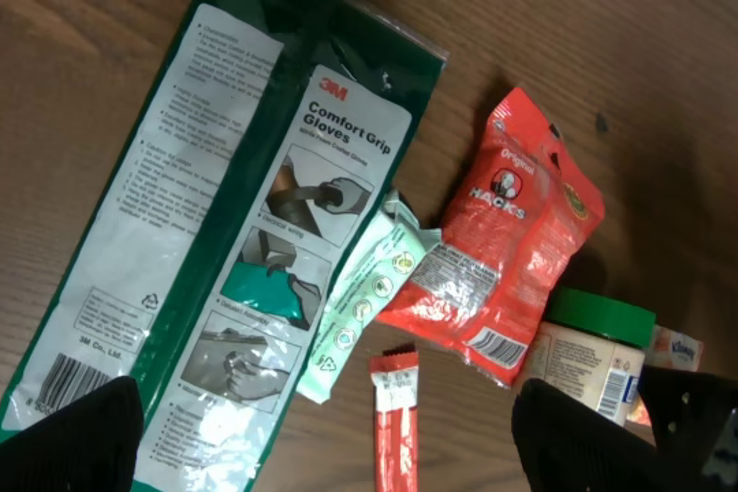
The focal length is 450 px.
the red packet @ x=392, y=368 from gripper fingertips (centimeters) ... 19.9
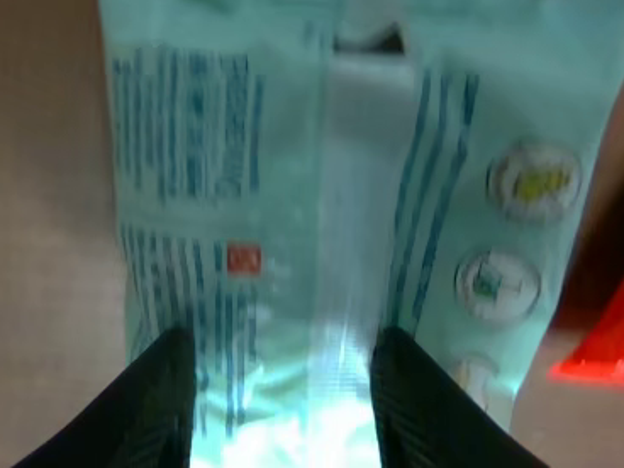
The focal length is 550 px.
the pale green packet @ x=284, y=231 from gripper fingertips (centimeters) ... 2.7
